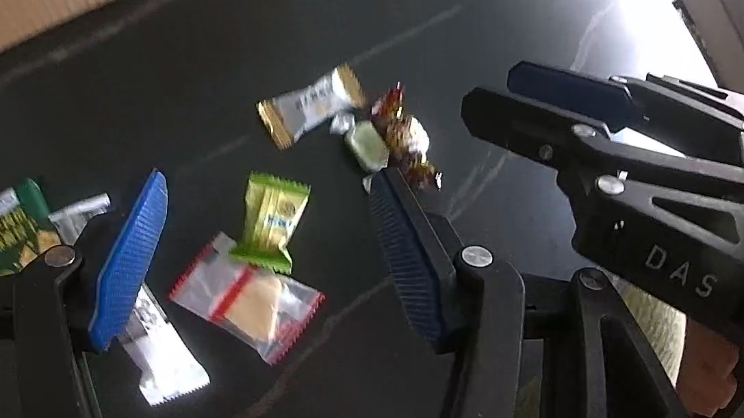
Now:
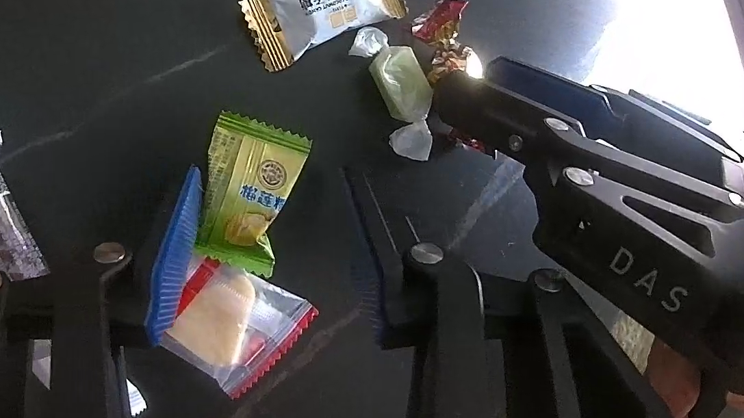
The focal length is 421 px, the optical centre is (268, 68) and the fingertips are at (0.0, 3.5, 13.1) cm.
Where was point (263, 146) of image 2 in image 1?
[279, 191]
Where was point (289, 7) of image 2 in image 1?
[287, 105]
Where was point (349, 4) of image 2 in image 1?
[325, 100]
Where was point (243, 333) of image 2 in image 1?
[275, 314]
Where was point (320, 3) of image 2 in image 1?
[307, 101]
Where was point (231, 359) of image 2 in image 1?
[268, 334]
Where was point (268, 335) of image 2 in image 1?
[293, 316]
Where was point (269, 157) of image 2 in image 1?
[283, 198]
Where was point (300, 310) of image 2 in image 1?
[313, 297]
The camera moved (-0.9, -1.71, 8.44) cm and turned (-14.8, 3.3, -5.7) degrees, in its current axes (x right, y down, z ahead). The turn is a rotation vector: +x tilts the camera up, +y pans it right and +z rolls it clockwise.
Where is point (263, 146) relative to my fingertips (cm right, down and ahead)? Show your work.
In image 1: (279, 191)
Lens distortion: too large to triangulate
Depth ≈ 13.1 cm
Right of the camera = (x − centre x) × depth ÷ focal length = (263 − 268) × 13.1 ÷ 421 = -0.2 cm
Down from the camera = (y − centre y) × depth ÷ focal length = (146 − 68) × 13.1 ÷ 421 = 2.4 cm
From the fingertips = (right, down, depth) − fingertips = (-0.2, 2.4, 13.1) − (0.0, 3.5, 13.1) = (-0.2, -1.1, 0.0) cm
Is that point where the fingertips would close? yes
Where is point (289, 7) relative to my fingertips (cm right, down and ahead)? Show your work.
In image 1: (287, 105)
Lens distortion: small
Without the rotation = (287, 105) rotated by (14.8, -3.3, 5.7) degrees = (264, -4)
Disparity in x = 264 − 289 = -25 px
Pixels from centre = 264 − 268 = -4 px
Depth = (focal length × move right − pixels from centre × move ahead) ÷ disparity = (421 × (-0.9) − (-4) × 8.44) ÷ (-25) = (-378.9 − (-33.76)) ÷ (-25) = -345.14 ÷ (-25) = 13.8 cm
Right of the camera = (x − centre x) × depth ÷ focal length = (289 − 268) × 13.8 ÷ 421 = 0.7 cm
Down from the camera = (y − centre y) × depth ÷ focal length = (7 − 68) × 13.8 ÷ 421 = -2.0 cm
From the fingertips = (right, down, depth) − fingertips = (0.7, -2.0, 13.8) − (0.0, 3.5, 13.1) = (0.7, -5.5, 0.7) cm
Is that point where the fingertips would close? no
